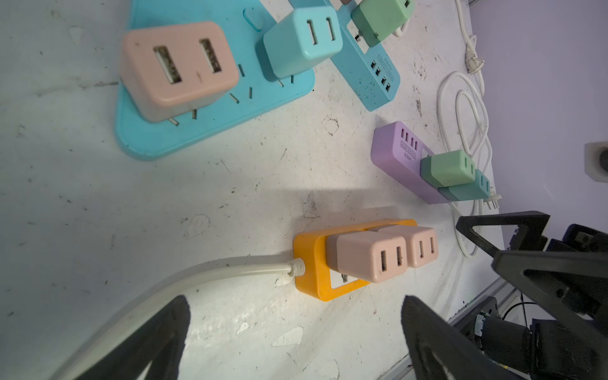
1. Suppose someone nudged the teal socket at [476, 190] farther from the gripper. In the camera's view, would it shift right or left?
right
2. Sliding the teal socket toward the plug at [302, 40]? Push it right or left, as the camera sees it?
left
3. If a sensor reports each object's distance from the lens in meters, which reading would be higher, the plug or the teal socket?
the teal socket
